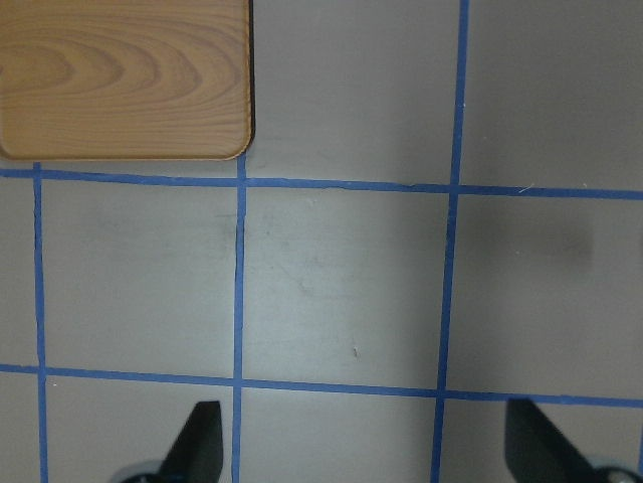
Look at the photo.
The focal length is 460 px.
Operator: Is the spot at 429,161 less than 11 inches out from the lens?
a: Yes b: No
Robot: b: No
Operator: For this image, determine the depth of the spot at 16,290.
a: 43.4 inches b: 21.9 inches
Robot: b: 21.9 inches
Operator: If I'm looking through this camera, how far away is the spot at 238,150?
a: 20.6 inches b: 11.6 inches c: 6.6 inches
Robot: a: 20.6 inches
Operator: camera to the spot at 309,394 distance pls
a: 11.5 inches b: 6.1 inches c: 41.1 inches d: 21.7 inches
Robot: d: 21.7 inches
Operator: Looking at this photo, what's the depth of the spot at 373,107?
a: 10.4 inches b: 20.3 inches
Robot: b: 20.3 inches
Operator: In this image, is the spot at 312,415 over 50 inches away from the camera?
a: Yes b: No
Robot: b: No
